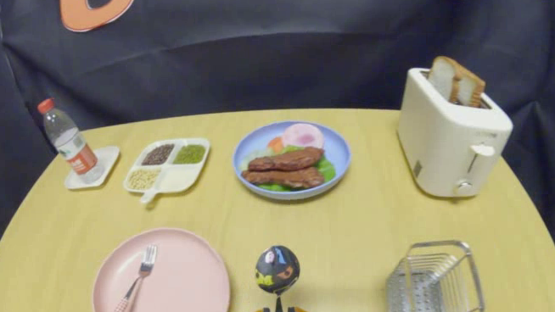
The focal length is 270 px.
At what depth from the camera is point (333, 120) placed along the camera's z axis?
0.610 metres

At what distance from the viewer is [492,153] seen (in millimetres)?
294

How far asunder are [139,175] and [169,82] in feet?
1.254

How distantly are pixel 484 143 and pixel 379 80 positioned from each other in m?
0.467

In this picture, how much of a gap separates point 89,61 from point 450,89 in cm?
93.6

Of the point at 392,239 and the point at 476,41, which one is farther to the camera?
the point at 476,41

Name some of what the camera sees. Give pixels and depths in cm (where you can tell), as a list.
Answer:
- pink plate (183,310): 27.2 cm
- white toaster (451,132): 31.6 cm
- divided tray (167,166): 50.0 cm
- water bottle (70,142)
- fork (124,302): 26.0 cm
- spoon (277,280): 15.7 cm

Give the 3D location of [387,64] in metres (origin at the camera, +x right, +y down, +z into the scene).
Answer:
(0.297, -0.303, 0.675)

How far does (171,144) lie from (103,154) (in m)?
0.200

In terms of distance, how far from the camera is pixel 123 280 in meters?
0.306

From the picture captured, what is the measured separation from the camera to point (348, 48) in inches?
25.94

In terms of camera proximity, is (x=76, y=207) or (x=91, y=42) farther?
(x=91, y=42)

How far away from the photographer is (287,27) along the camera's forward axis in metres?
0.631

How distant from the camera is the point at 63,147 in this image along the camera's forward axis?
42.6 centimetres

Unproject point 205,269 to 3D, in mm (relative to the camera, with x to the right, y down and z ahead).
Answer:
(-96, 167, 321)

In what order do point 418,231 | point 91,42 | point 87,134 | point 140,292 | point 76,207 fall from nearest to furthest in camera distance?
point 140,292, point 418,231, point 76,207, point 91,42, point 87,134

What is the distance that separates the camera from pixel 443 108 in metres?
0.325

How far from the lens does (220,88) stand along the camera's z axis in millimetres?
750
